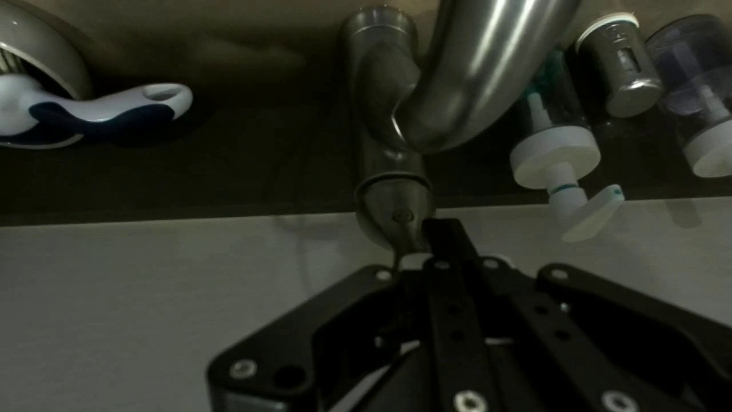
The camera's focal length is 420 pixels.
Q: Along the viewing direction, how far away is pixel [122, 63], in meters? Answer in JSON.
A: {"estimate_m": 0.335}
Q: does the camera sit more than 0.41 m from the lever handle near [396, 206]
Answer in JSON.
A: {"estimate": false}
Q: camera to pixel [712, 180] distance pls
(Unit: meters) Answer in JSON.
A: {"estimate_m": 0.377}
